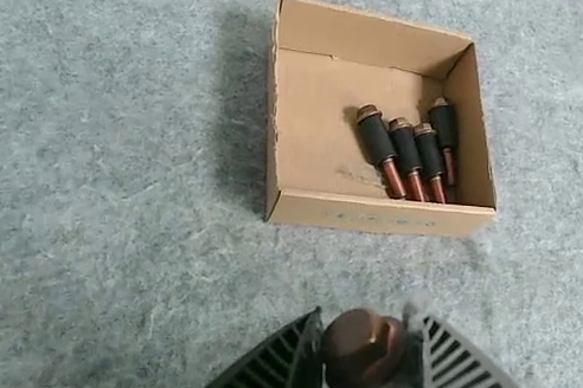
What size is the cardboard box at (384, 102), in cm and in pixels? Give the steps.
Actual size ≈ 16.0 cm
Edges: (378, 232), (389, 17)
Apparent size = √((389 - 378)² + (232 - 17)²) = 215 px
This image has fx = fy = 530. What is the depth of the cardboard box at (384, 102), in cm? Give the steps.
Depth = focal length × actual size / apparent size = 530 × 16.0 / 215 = 39.4 cm
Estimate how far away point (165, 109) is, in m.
0.370
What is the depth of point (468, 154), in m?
0.412
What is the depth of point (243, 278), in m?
0.347
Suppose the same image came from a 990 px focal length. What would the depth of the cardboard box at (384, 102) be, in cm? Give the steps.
Depth = focal length × actual size / apparent size = 990 × 16.0 / 215 = 73.7 cm
